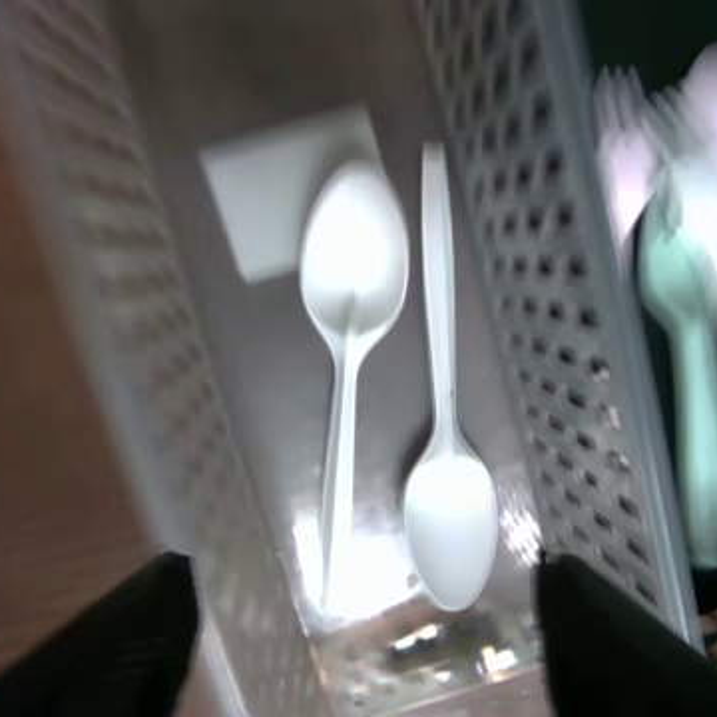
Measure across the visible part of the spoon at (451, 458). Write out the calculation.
Physical span ≈ 15.5 cm
Opposite edges: (451, 224), (451, 610)
Span in the image = 610 − 224 = 386 px
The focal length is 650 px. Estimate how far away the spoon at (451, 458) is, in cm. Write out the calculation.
Depth = focal length × physical span / span in the image = 650 × 15.5 / 386 = 26.1 cm
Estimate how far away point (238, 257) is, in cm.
23.5
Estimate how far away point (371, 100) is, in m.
0.231
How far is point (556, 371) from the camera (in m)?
0.201
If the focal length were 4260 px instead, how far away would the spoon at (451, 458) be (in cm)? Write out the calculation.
Depth = focal length × physical span / span in the image = 4260 × 15.5 / 386 = 171.1 cm
